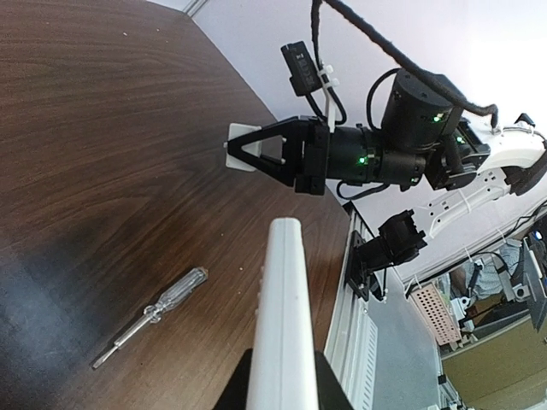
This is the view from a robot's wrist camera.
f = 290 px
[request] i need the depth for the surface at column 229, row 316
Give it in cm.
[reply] Approximately 25.5 cm
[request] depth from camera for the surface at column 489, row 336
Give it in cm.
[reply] Approximately 214.9 cm
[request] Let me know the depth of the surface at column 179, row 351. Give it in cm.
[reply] Approximately 19.6 cm
